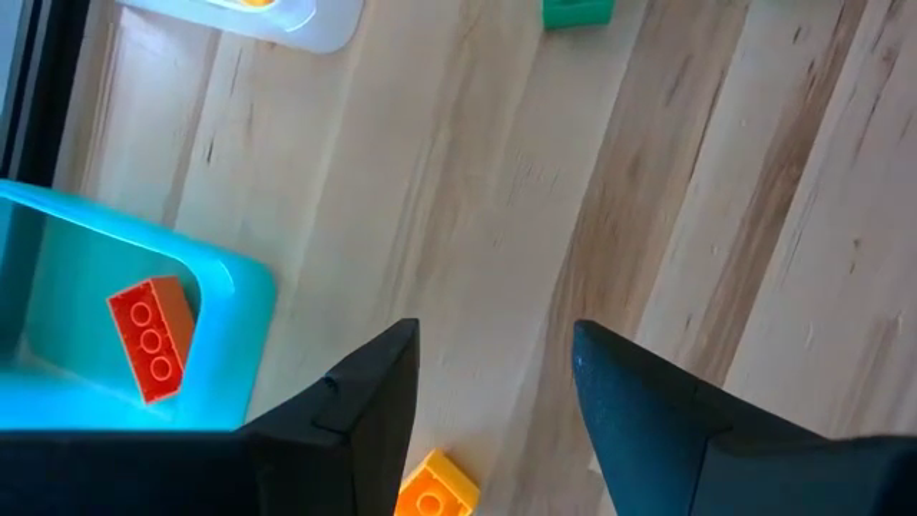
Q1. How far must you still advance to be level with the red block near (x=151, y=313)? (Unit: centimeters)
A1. About 13.0 cm.

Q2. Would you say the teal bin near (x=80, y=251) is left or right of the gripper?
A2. Left, judging by the image.

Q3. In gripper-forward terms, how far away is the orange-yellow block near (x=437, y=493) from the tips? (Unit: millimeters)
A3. Roughly 77 mm.

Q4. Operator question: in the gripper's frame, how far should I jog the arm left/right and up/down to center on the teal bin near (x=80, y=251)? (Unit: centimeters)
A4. In the tool frame, pointing the fingers straight at the teal bin near (x=80, y=251) calls for a shift of 24.9 cm to the left and 3.6 cm down.

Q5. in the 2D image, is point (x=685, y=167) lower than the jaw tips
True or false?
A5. False.

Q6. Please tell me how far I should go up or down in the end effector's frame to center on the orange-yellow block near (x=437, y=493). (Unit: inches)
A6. It's 5.0 in down in the gripper's frame.

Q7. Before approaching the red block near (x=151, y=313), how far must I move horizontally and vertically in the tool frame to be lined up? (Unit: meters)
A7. Go 0.181 m to the left and 0.057 m down.

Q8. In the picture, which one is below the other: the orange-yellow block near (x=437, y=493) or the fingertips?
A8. In the picture, the orange-yellow block near (x=437, y=493) is below the fingertips.

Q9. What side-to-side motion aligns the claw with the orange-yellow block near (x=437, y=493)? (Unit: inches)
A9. I'd say 0.9 in to the left.

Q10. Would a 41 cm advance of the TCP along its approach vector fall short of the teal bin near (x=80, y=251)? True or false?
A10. false

